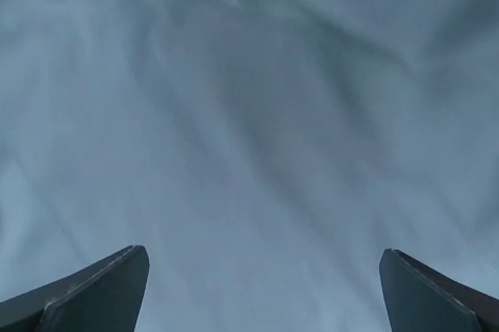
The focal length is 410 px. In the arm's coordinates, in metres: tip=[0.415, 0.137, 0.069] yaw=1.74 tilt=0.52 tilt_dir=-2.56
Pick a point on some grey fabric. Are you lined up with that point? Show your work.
Grey fabric: at (274, 120)
Going straight down, the gripper lands at: (289, 196)
Gap right in the image ≈ -0.008 m
Gap up in the image ≈ 0.038 m
Image right, in the arm's axes = (cos(yaw), sin(yaw)) = (cos(1.74), sin(1.74)) = (-0.168, 0.986)
Image up, in the arm's axes = (-sin(yaw), cos(yaw)) = (-0.986, -0.168)
Move = gap right × image right + gap up × image up = -0.008 × (-0.168, 0.986) + 0.038 × (-0.986, -0.168) = (-0.036, -0.014) m
Goal = tip + move = (0.415, 0.137) + (-0.036, -0.014) = (0.379, 0.123) m
Length of the move = √((-0.036)² + (-0.014)²) = 0.039 m
Lined up (within 0.02 m)? 0.039 ≥ 0.02, so no
